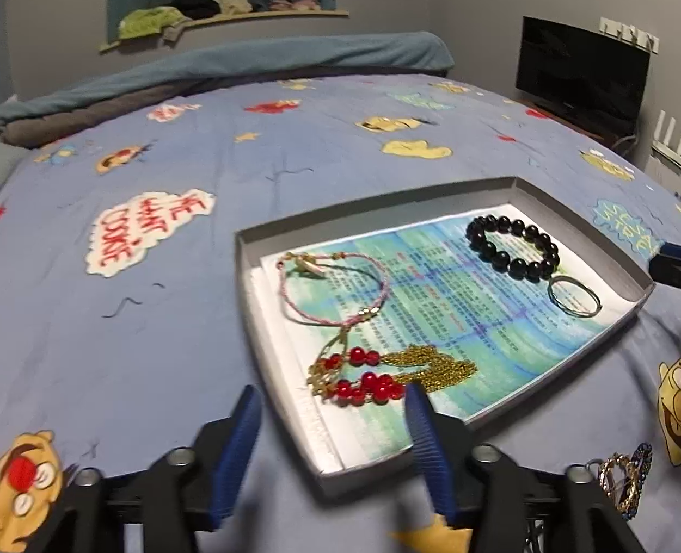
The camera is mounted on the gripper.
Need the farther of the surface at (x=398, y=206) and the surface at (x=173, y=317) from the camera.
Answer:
the surface at (x=398, y=206)
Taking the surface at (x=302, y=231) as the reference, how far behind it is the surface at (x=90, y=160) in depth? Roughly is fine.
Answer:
approx. 0.24 meters
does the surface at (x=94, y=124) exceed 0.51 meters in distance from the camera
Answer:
yes
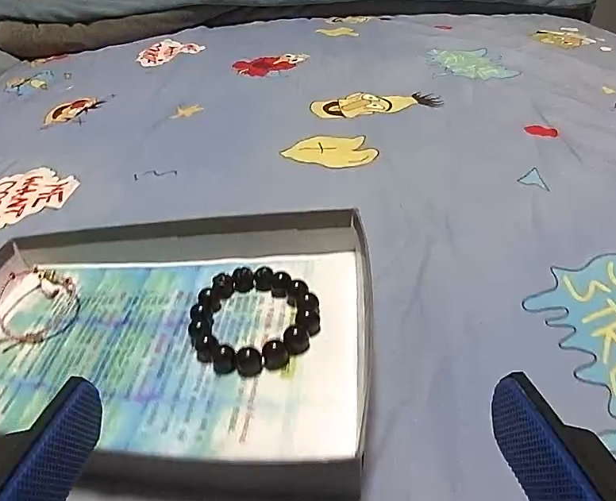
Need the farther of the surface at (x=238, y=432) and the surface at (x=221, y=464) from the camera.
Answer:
the surface at (x=238, y=432)
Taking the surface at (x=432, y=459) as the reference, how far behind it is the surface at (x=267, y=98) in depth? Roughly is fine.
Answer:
approx. 0.44 meters
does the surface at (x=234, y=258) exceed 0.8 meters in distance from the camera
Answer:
no
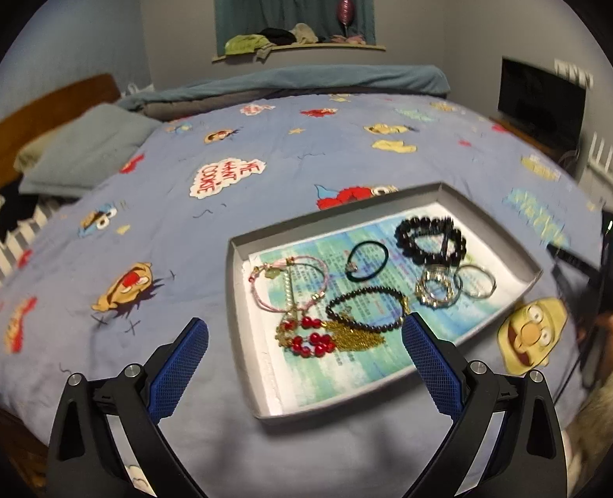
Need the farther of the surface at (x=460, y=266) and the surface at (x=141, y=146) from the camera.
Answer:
the surface at (x=141, y=146)
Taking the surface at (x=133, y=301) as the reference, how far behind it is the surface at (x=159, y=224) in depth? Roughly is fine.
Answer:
approx. 0.11 meters
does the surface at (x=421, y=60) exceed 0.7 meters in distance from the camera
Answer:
yes
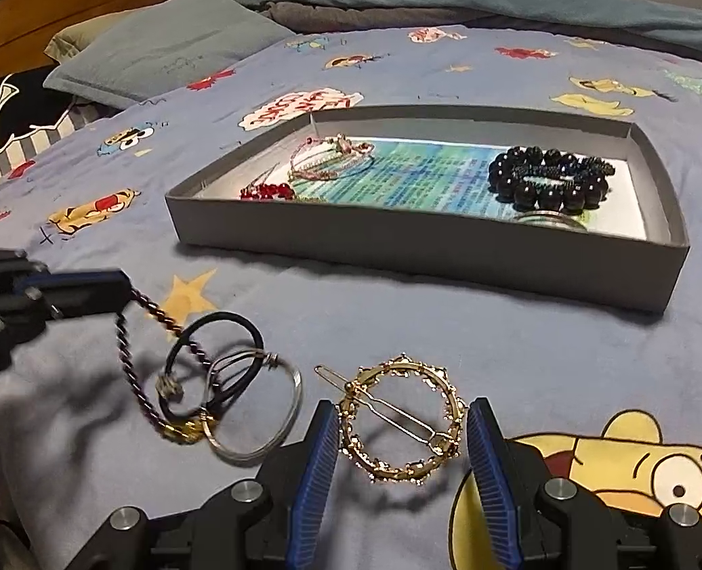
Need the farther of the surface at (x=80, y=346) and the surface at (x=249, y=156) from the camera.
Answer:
the surface at (x=249, y=156)
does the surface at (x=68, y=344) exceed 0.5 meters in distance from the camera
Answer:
no
